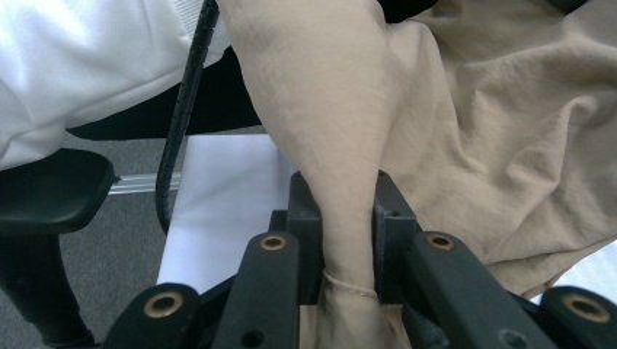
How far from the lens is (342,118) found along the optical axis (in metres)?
0.086

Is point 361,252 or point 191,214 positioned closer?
point 361,252

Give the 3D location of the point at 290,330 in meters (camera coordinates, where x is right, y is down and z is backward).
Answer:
(-0.003, 0.024, -0.049)

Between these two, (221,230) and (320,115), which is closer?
(320,115)

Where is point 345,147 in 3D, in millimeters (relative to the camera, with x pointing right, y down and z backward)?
(10, -7, -85)

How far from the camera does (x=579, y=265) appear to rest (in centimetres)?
27.8

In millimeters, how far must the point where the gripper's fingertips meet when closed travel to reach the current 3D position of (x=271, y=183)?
229

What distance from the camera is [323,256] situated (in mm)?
83

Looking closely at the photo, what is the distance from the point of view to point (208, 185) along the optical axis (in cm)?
33.2

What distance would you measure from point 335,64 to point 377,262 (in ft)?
0.180

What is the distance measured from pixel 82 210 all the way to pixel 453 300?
299mm

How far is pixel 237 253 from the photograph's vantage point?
27.6cm

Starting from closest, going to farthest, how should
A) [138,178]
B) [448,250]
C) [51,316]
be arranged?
[448,250]
[51,316]
[138,178]

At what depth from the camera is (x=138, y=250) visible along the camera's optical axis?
1038mm

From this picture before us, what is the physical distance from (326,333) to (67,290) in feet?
1.450

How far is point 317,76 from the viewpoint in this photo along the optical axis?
0.087 metres

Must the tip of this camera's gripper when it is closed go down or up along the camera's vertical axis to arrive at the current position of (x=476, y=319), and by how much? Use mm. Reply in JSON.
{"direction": "down", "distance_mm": 17}

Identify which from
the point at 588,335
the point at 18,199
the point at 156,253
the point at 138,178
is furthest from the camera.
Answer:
the point at 138,178

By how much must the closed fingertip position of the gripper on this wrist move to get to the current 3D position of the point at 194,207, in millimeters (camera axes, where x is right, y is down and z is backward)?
(-121, 26, -198)

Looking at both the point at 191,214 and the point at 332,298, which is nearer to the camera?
the point at 332,298

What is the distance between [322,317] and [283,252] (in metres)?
0.025

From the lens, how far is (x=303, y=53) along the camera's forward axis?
89mm

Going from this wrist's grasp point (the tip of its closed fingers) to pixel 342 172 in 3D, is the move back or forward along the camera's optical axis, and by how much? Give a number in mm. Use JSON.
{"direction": "back", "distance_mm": 28}

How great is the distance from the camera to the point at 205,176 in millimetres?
342

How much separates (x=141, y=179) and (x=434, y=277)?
1.375 meters

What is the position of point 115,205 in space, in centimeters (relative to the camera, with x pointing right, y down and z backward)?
(-71.2, 11.8, -116.4)

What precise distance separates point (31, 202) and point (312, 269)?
0.950 ft
